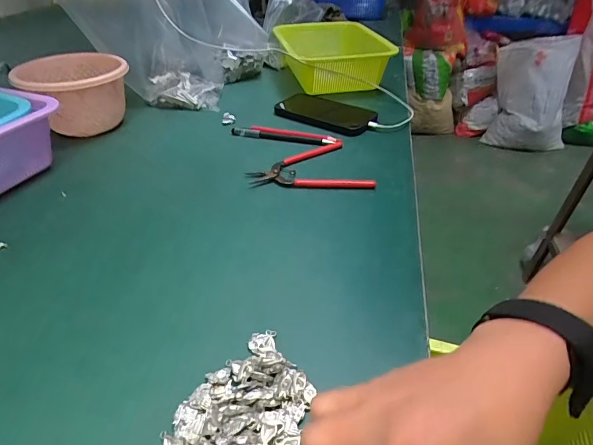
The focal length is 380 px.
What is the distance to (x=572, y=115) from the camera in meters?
2.17

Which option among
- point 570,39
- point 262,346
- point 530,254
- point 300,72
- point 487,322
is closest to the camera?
point 487,322

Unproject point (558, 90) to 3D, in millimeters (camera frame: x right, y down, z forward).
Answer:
(1337, -674, 1941)

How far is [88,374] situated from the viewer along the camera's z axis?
0.27 m

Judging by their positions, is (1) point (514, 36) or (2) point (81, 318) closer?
(2) point (81, 318)

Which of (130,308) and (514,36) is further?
(514,36)

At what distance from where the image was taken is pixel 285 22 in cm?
87.1

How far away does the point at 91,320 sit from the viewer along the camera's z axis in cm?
30.9

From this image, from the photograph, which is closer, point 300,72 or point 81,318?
point 81,318

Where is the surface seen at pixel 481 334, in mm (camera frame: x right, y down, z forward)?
(103, 62, 211)

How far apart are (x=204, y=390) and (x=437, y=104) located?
2263mm

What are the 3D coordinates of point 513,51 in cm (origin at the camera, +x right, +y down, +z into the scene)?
(117.8, -92.6, 206.4)

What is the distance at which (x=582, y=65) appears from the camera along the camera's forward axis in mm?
2026

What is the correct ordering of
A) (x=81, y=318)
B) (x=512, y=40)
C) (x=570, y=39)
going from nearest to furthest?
(x=81, y=318) < (x=570, y=39) < (x=512, y=40)

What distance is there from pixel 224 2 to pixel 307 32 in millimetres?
212

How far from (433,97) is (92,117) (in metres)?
1.99

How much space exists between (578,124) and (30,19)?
2577 mm

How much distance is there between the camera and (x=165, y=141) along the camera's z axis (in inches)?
22.17

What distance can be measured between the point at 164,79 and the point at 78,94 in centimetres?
22.9

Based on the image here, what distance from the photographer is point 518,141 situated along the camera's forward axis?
2.31 m

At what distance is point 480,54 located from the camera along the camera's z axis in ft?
7.46

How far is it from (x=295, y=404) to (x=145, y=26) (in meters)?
0.64

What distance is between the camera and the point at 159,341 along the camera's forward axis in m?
0.29
